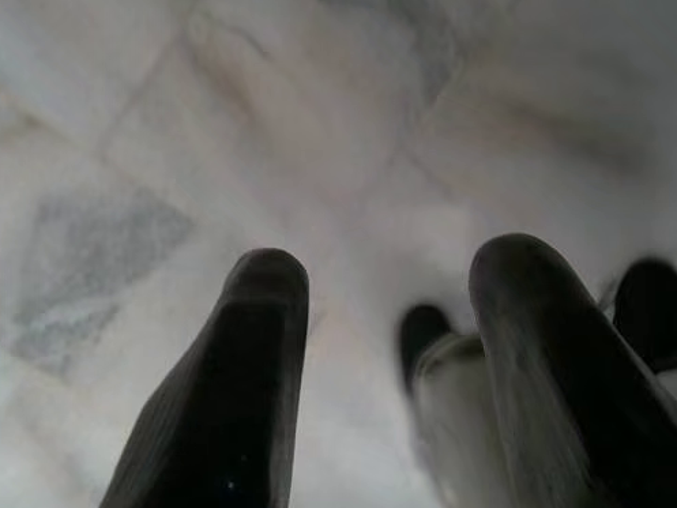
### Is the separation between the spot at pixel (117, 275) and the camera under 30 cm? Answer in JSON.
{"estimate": false}

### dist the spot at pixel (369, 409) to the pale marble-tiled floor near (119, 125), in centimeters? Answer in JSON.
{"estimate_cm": 43.3}

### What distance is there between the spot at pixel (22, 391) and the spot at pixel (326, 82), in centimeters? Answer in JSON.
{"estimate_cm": 50.7}

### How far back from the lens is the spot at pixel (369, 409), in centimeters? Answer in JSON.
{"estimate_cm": 64.2}

